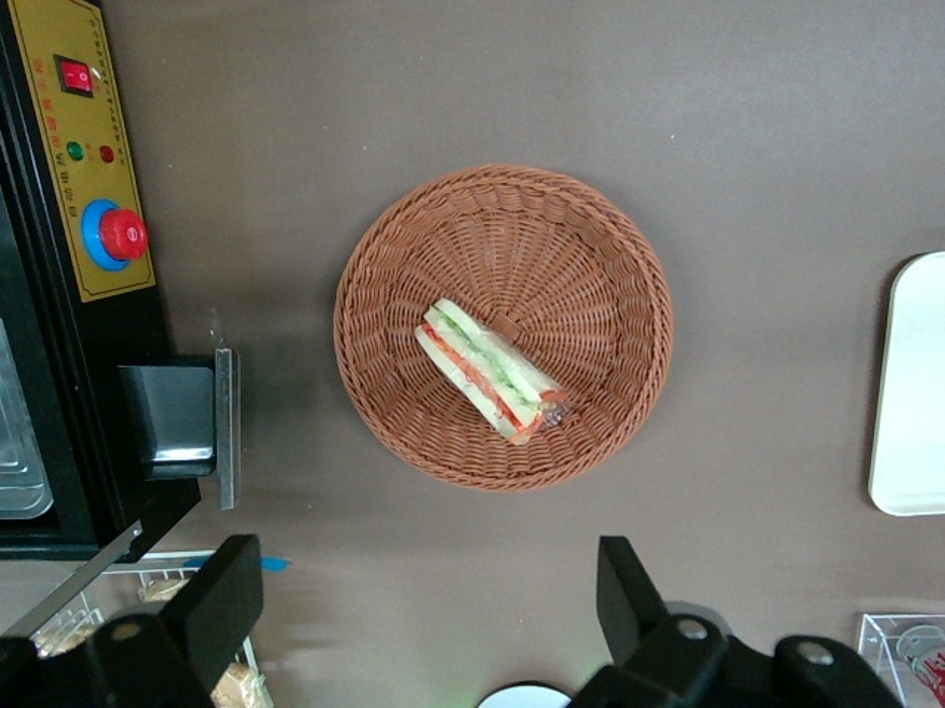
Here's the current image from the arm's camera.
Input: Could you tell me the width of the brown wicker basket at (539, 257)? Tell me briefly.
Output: Just about 29.0 cm.
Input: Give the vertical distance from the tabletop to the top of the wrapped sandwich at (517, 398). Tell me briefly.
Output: Its top is 12.3 cm up.
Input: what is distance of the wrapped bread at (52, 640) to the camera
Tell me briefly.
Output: Its depth is about 65.0 cm.
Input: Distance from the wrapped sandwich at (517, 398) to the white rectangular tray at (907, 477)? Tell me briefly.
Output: Looks like 41.8 cm.
